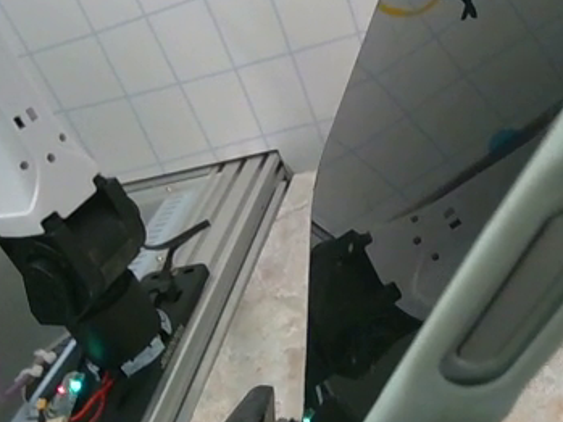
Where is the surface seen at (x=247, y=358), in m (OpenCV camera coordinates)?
(-0.024, 0.108, 0.475)

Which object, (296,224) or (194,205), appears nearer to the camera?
(296,224)

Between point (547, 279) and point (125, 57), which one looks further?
point (125, 57)

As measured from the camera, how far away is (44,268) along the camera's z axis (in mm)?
432

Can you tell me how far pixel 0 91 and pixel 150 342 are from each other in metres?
0.22

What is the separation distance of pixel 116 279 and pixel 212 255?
15.2 centimetres

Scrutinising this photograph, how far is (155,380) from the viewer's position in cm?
48.5

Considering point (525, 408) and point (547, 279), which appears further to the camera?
point (525, 408)

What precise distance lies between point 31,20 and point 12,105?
1.253ft

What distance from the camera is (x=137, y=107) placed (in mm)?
766

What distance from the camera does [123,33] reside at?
71.4cm

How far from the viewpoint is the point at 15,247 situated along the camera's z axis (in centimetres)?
43.3

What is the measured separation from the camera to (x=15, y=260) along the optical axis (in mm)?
441

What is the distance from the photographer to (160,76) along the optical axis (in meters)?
0.73

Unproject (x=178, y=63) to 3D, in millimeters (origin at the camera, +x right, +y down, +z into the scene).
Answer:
(-115, -167, 720)

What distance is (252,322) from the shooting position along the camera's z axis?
1.665ft

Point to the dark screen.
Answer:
(463, 121)

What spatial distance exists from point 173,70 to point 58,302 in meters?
0.36
